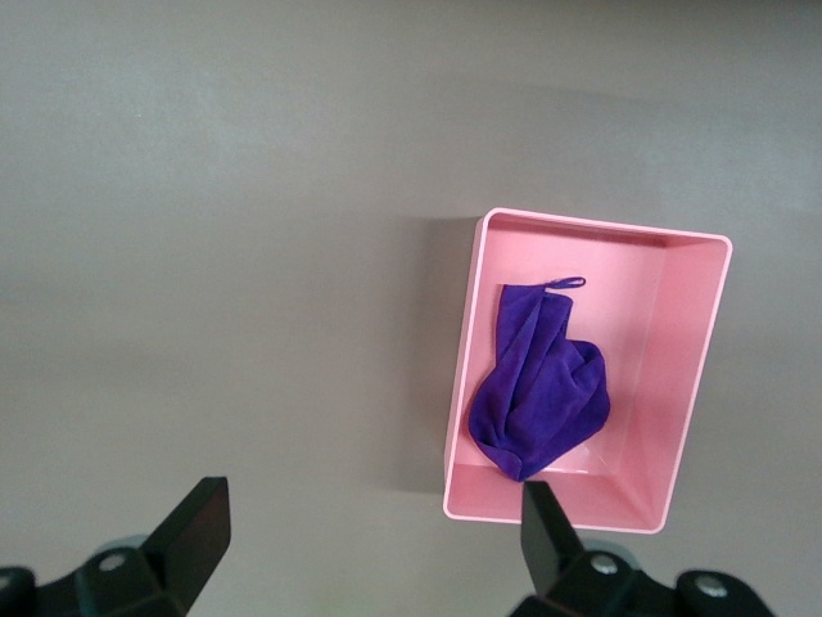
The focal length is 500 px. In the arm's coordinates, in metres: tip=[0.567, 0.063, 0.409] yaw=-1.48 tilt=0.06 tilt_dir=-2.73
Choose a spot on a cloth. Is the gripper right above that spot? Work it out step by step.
Cloth: pixel (541, 404)
Spot straight below the gripper: (393, 299)
Error right in the image ≈ 0.169 m
Error up in the image ≈ -0.122 m
Image right, in the arm's axes = (cos(yaw), sin(yaw)) = (cos(-1.48), sin(-1.48)) = (0.091, -0.996)
Image up, in the arm's axes = (-sin(yaw), cos(yaw)) = (0.996, 0.091)
Move = error right · image right + error up · image up = 0.169 · (0.091, -0.996) + (-0.122) · (0.996, 0.091) = (-0.106, -0.179) m
Target = tip + move = (0.567, 0.063) + (-0.106, -0.179) = (0.461, -0.116) m
Length of the move = √((-0.106)² + (-0.179)²) = 0.208 m
Lined up (within 0.02 m)? 0.208 ≥ 0.02, so no
